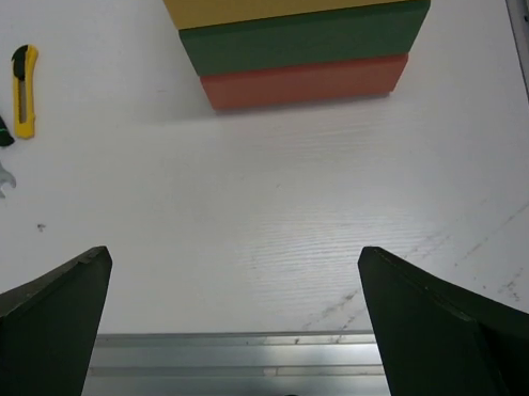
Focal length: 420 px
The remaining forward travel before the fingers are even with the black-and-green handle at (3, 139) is 295 mm.
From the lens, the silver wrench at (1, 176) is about 491 mm away.
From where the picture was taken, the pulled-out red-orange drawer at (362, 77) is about 412 mm away.
